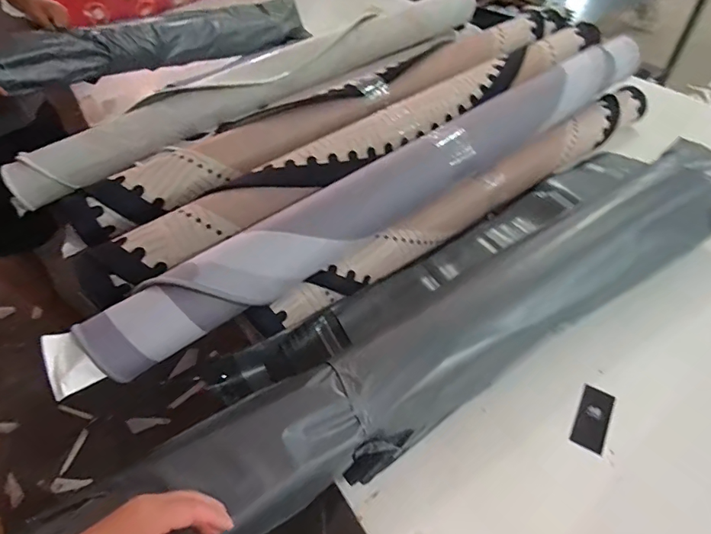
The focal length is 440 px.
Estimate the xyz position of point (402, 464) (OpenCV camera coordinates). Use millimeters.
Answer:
(59, 248, 550)

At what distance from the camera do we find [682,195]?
661 millimetres

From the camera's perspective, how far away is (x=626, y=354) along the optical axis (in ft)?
2.066

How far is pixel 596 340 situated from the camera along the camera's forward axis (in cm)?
64.2

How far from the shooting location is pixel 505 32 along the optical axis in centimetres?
103.4

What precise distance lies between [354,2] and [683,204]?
1.702m

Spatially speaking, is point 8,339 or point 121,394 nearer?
point 121,394

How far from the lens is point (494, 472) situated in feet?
1.766

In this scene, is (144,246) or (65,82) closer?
(144,246)

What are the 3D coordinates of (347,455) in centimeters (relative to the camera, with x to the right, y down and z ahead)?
(-0.9, 20.7, 48.0)

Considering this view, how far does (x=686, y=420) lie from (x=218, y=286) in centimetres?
62.9

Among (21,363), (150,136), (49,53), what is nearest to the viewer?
(150,136)

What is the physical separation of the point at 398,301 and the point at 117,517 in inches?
17.56

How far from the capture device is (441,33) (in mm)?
1210

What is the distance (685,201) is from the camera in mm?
652

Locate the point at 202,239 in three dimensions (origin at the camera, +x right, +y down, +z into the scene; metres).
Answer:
(-0.234, -0.043, 0.668)

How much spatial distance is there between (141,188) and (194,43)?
2.504 ft

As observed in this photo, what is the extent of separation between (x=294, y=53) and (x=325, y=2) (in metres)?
1.132

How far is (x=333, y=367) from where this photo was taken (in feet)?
1.684

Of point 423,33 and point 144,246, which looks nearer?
point 144,246

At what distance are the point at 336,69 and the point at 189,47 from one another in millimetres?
525

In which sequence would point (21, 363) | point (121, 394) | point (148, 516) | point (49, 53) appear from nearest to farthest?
1. point (148, 516)
2. point (49, 53)
3. point (121, 394)
4. point (21, 363)

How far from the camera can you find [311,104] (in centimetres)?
85.7
